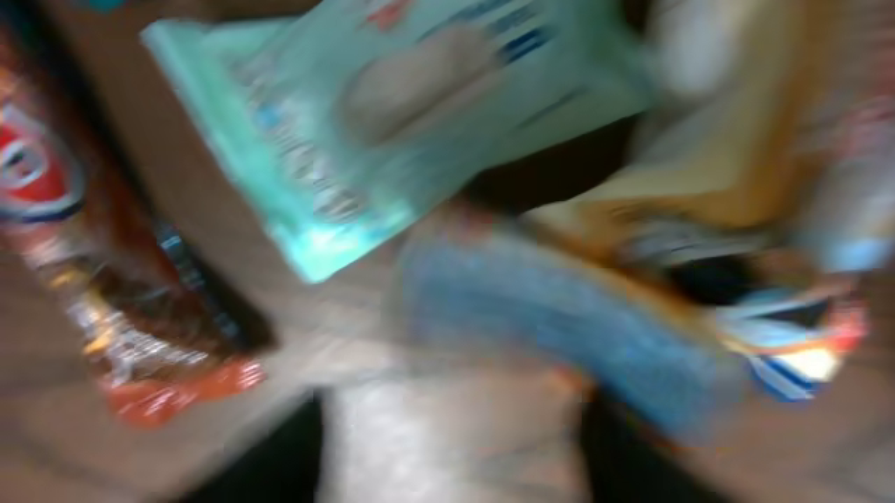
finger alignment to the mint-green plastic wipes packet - 2.4 cm to the left / 5.5 cm up
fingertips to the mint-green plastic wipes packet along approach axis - 5.4 cm
